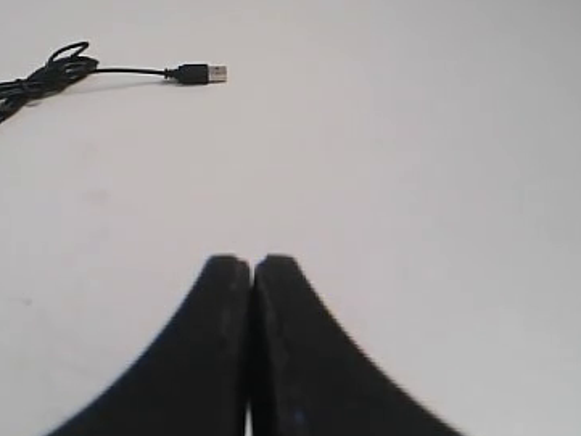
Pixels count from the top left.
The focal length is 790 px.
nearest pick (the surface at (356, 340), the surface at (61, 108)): the surface at (356, 340)
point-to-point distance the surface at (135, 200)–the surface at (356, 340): 14cm
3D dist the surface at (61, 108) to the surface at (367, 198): 20cm
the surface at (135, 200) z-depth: 41cm
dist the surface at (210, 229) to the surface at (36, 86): 17cm
